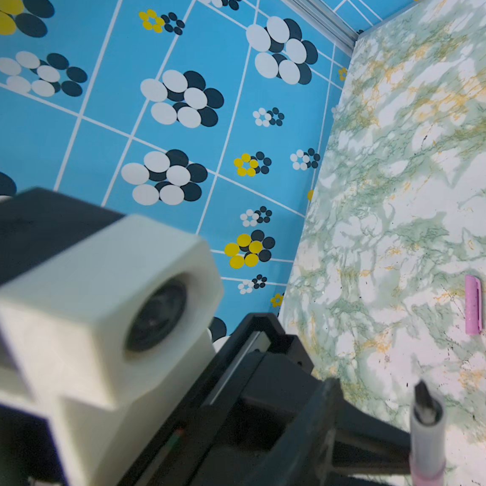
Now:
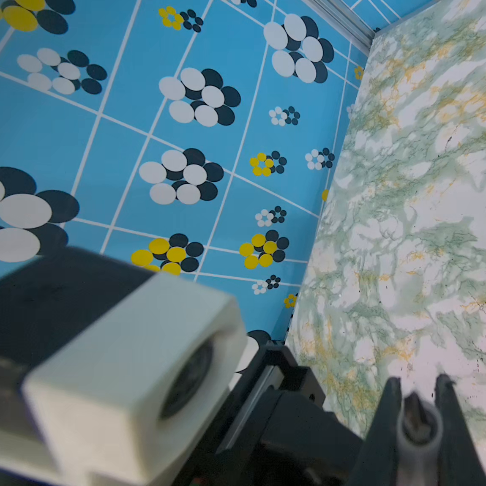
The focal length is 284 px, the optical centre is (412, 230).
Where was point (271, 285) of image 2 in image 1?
[258, 284]
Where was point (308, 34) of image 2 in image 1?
[291, 36]
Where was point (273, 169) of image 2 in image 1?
[257, 170]
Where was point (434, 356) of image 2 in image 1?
[409, 347]
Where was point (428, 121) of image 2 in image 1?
[406, 120]
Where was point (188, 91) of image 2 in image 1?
[170, 93]
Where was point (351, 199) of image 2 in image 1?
[334, 198]
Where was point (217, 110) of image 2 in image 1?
[200, 111]
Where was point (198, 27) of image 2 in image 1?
[179, 30]
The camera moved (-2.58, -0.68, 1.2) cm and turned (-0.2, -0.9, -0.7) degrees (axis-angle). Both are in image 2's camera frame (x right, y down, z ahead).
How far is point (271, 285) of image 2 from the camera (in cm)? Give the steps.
Same point in image 1: (258, 284)
Lens distortion: small
Without the rotation = (258, 284) rotated by (0.2, 0.9, 0.7) degrees = (263, 281)
Disparity in x = 263 - 271 = -8 px, too small to triangulate
Depth by eye ≈ 66.0 cm
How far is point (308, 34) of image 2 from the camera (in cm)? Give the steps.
Same point in image 1: (291, 36)
Lens distortion: small, but non-square pixels can throw off triangulation
Depth by eye ≈ 62.9 cm
